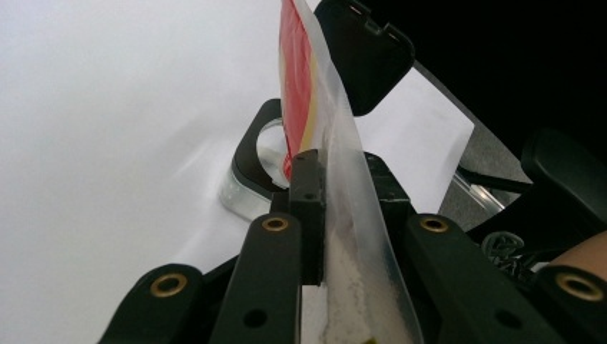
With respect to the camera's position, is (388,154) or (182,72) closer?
(182,72)

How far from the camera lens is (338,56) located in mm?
209

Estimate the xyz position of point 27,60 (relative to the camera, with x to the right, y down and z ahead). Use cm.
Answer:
(-22.7, -9.2, 25.4)

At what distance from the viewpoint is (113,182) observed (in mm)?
247

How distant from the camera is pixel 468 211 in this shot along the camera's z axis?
129.3 centimetres

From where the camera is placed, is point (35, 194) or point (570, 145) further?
point (570, 145)

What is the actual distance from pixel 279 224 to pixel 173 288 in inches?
1.12

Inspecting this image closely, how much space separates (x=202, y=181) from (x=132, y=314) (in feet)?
0.75

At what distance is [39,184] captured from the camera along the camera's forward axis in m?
0.23

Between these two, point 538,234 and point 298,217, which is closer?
point 298,217

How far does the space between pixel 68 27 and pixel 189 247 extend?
22.5 cm

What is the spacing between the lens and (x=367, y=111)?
9.31 inches

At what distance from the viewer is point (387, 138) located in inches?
14.70

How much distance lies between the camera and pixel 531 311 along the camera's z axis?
0.171ft

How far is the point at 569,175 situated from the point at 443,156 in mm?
127

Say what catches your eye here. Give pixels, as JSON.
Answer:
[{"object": "translucent pouch", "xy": [337, 164]}]

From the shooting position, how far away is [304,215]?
0.09 m

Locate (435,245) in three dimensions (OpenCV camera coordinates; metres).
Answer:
(0.029, 0.016, 0.069)
